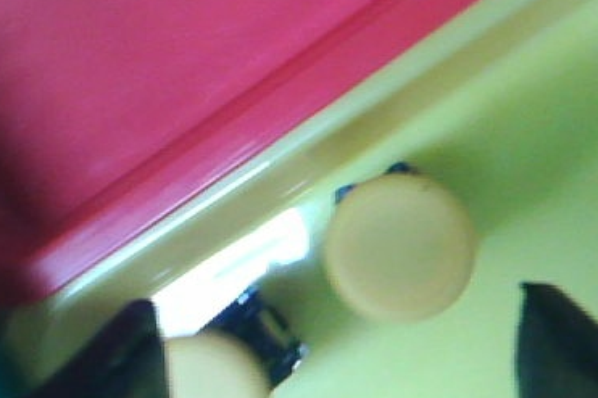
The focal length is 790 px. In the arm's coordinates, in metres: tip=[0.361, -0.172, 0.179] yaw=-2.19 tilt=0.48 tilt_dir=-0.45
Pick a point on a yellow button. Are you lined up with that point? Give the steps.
Yellow button: at (398, 253)
Going straight down, the gripper lands at: (384, 301)
Offset right in the picture ≈ 0.004 m
Offset up in the picture ≈ 0.012 m
Picture right, in the arm's axes = (cos(yaw), sin(yaw)) = (cos(-2.19), sin(-2.19)) = (-0.580, -0.814)
Picture up, in the arm's axes = (-sin(yaw), cos(yaw)) = (0.814, -0.580)
Move = offset right × picture right + offset up × picture up = 0.004 × (-0.580, -0.814) + 0.012 × (0.814, -0.580) = (0.007, -0.010) m
New position = tip + move = (0.361, -0.172) + (0.007, -0.010) = (0.368, -0.182) m
Length of the move = √(0.007² + (-0.010)²) = 0.012 m
Lined up (within 0.02 m)? 0.012 < 0.02, so yes
